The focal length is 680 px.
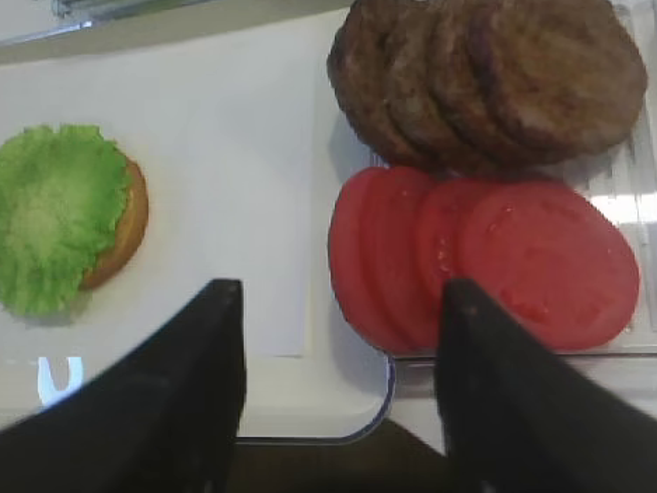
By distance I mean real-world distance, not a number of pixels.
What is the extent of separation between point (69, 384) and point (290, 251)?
0.498 feet

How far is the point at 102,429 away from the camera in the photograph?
0.236 feet

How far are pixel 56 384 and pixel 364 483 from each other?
192mm

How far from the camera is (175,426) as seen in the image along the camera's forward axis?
3.22 inches

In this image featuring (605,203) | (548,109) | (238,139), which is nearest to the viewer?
(548,109)

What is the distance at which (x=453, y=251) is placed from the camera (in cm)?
29.9

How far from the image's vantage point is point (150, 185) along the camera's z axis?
41.6 centimetres

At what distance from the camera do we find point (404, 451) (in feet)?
1.10

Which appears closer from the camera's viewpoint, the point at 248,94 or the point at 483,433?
the point at 483,433

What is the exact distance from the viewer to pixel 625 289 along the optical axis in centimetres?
29.7

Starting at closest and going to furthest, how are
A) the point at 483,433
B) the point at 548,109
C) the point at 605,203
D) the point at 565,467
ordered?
1. the point at 565,467
2. the point at 483,433
3. the point at 548,109
4. the point at 605,203

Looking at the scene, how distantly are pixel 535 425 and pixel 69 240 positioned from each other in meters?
0.37

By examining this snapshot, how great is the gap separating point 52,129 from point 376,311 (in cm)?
25.6

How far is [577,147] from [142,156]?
0.26 meters

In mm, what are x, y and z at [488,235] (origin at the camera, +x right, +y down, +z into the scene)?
(70, -5, 299)

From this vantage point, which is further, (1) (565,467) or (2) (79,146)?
(2) (79,146)

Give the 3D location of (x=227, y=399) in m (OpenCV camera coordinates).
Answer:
(-0.016, 0.024, 0.111)

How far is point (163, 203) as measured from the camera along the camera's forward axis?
0.41m

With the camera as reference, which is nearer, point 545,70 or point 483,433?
point 483,433

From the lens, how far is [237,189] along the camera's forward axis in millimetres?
395

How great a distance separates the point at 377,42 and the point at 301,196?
101 mm

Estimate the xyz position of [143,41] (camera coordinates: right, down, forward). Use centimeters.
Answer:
(-12.0, -13.4, 44.0)

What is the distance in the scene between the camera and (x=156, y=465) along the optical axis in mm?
73
